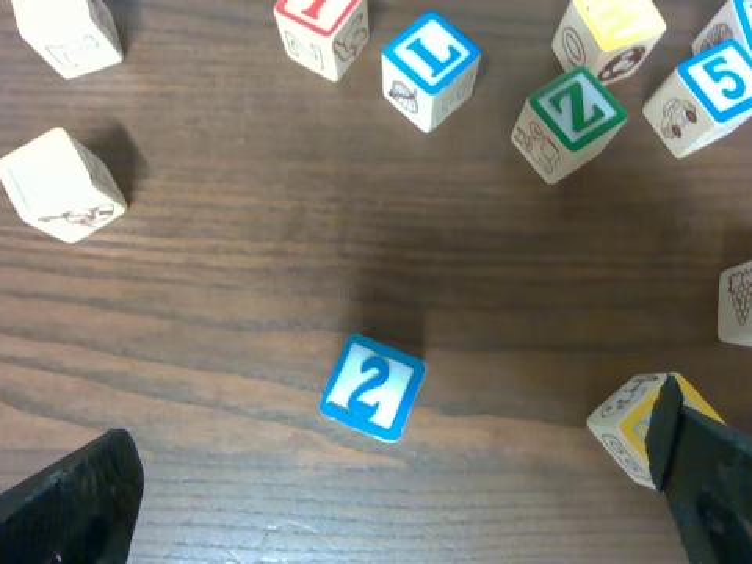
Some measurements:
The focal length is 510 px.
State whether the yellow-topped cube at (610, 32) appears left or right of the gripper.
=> right
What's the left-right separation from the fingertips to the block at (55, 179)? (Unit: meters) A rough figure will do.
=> 0.13 m to the left
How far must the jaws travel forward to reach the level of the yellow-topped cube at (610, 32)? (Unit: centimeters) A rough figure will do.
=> 16 cm
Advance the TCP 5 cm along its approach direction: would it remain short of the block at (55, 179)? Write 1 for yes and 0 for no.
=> 1
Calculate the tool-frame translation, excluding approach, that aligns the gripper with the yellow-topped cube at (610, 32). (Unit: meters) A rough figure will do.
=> 0.09 m to the right, then 0.08 m up
